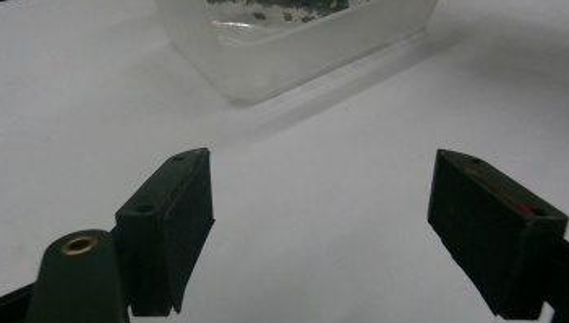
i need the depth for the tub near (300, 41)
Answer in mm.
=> 228 millimeters
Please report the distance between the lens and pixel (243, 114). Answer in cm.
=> 24.6 centimeters
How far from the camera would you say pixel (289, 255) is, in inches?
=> 7.0 inches
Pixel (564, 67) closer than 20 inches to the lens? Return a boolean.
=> True
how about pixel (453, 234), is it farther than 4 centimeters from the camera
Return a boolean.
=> True
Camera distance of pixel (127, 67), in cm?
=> 28.1 centimeters
